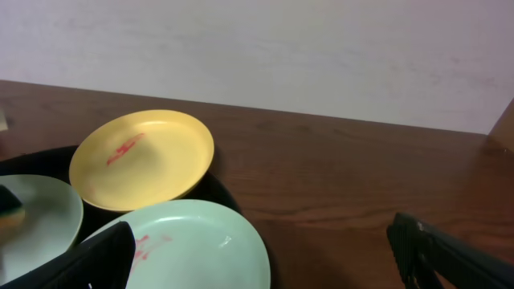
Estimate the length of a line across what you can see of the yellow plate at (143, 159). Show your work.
True span: about 18.1 cm
Edge pixels: (69, 178), (212, 140)
Span in pixels = sqrt((212 - 69)^2 + (178 - 140)^2) = 148 px
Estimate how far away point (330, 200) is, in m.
0.37
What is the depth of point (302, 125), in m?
0.57
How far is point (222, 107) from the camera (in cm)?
60.5
